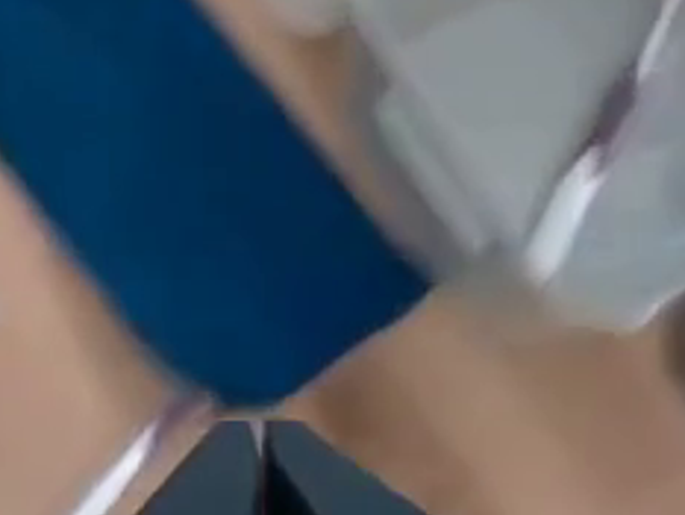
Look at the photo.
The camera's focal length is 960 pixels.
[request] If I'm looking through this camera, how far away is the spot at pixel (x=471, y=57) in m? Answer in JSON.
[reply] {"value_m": 0.380}
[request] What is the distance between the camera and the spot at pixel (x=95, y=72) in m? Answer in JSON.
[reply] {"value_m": 0.353}
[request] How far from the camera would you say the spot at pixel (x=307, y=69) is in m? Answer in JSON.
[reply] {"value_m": 0.370}
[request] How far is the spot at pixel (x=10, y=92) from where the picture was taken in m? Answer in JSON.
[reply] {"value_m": 0.344}
